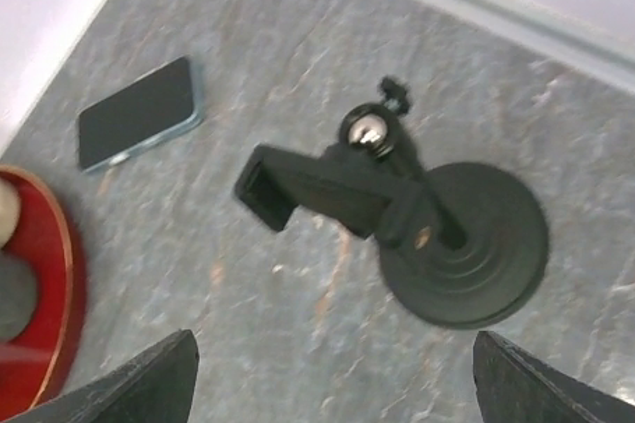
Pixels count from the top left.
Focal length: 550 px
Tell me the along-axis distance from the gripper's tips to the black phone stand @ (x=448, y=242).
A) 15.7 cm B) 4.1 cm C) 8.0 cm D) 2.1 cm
A
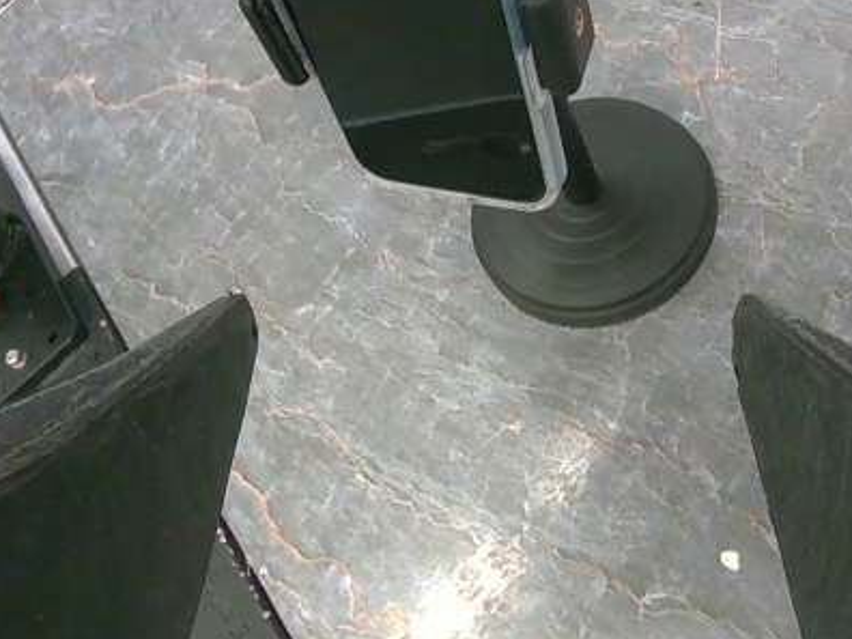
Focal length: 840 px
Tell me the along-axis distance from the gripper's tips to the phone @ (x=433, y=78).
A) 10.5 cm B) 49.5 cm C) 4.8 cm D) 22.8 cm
A
